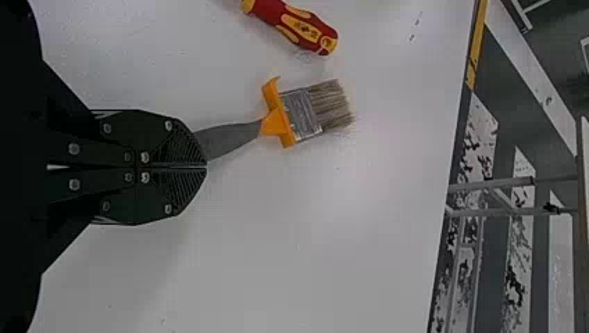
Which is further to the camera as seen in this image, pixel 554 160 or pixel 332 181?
pixel 554 160

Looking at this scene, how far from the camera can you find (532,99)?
2.961 metres

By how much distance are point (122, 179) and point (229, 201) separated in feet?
0.401

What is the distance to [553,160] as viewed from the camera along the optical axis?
3.031 m

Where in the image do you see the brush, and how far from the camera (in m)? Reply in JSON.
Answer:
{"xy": [232, 138], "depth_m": 0.241}

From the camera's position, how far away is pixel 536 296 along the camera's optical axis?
89.75 inches

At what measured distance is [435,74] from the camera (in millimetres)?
468

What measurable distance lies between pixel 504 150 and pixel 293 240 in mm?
2682

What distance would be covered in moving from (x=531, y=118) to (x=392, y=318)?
334.8cm

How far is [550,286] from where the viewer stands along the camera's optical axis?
96.62 inches

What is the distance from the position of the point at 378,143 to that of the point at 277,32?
0.562 ft

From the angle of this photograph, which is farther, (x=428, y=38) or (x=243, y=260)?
(x=428, y=38)

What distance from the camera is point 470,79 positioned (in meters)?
2.239

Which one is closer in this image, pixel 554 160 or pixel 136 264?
pixel 136 264

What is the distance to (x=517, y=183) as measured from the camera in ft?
3.922

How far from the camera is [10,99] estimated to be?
0.096m

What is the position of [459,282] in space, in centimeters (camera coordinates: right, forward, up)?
(92.0, 172.3, -67.6)

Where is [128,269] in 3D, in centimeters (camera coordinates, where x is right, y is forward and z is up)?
(-11.4, 19.9, -7.0)
